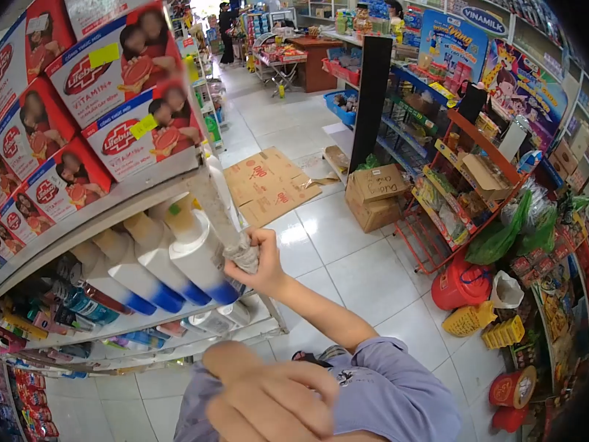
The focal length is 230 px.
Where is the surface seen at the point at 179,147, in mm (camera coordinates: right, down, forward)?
(-92, -60, 158)

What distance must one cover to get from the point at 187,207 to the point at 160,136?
0.105m

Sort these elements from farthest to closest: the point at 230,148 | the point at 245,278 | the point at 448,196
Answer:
the point at 230,148 → the point at 448,196 → the point at 245,278

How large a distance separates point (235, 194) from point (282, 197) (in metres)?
0.373

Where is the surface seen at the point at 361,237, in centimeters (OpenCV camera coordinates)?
(46.3, 11.6, 151.8)

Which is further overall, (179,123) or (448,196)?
(448,196)

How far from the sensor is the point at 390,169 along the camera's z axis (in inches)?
52.97

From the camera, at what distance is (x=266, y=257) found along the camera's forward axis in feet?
0.889

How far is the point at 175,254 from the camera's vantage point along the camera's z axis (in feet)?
0.815

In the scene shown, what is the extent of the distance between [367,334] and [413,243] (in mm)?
1323

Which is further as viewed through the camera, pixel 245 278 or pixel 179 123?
pixel 245 278

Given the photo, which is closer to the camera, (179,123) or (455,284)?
(179,123)

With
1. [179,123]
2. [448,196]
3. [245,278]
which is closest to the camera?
[179,123]

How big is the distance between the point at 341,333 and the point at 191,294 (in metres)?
0.257

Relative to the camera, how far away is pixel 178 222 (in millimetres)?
232

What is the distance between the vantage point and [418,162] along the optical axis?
1.487 meters

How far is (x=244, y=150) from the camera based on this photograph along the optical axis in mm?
2018

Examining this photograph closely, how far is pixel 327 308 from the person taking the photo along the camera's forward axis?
1.013ft

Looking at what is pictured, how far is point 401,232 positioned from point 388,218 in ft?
0.575

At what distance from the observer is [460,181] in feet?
4.331

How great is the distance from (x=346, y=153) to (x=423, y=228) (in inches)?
31.94

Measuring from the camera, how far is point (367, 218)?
1.416 metres

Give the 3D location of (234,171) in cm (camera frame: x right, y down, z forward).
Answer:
(-52.4, -43.5, 190.9)
